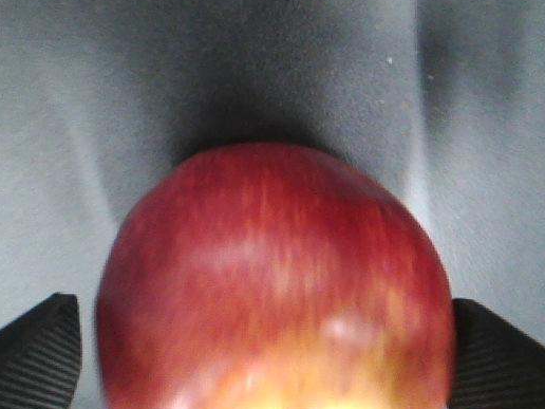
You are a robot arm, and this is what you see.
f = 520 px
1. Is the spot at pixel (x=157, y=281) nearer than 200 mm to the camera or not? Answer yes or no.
yes
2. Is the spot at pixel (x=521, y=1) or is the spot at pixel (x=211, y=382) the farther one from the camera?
The farther one is the spot at pixel (x=521, y=1).
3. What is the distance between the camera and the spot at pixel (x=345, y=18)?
133 mm, roughly.
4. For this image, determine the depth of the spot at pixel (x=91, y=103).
It's roughly 142 mm from the lens.
